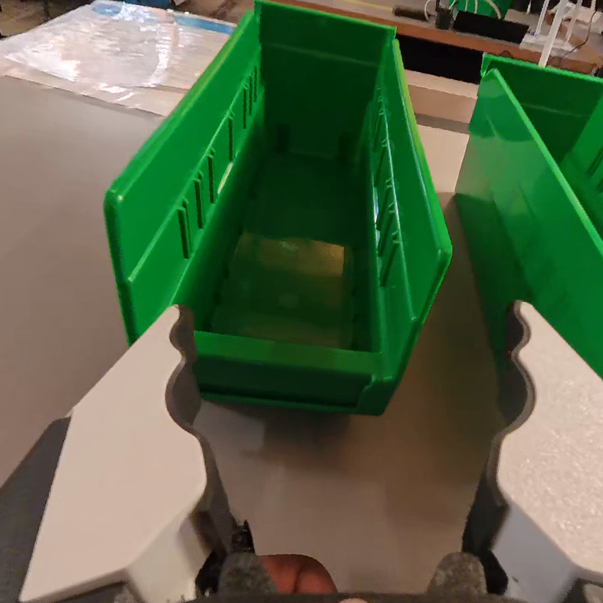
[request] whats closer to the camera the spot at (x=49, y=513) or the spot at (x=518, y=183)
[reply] the spot at (x=49, y=513)
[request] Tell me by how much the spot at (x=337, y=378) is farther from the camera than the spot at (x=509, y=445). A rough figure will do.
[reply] around 86 mm
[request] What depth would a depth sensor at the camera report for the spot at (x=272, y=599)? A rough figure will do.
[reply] around 50 mm
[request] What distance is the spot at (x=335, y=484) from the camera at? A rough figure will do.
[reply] around 176 mm
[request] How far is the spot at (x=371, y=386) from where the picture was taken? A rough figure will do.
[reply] around 155 mm
